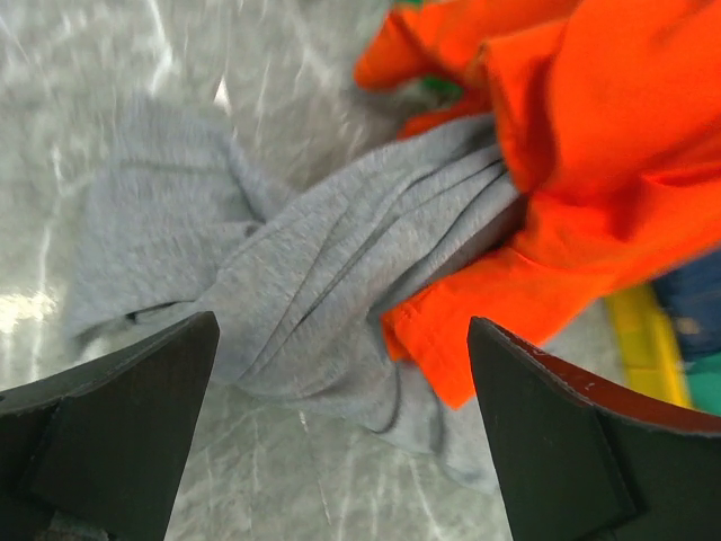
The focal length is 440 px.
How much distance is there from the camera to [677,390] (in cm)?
46.3

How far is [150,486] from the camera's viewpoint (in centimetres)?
10.3

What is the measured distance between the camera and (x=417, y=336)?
254 mm

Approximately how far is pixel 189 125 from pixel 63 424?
25.1 cm

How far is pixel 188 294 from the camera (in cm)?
24.2

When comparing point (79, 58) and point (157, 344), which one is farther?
point (79, 58)

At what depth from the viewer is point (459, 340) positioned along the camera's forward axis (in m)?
0.251

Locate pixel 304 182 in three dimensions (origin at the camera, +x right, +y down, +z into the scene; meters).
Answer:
(-0.041, -0.069, 0.334)

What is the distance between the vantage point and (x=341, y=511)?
312mm

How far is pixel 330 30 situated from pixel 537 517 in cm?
38.0

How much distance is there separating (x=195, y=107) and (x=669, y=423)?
31.3cm

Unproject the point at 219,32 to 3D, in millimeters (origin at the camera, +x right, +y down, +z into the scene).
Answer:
(-101, -174, 314)

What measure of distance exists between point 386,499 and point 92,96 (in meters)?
0.341

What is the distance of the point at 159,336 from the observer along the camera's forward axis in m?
0.118

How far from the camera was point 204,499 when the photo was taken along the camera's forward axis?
0.875 ft

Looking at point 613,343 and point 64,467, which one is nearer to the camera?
point 64,467

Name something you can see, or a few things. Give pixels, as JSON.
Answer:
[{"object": "orange cloth", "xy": [610, 145]}]

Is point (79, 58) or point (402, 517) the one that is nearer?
point (79, 58)
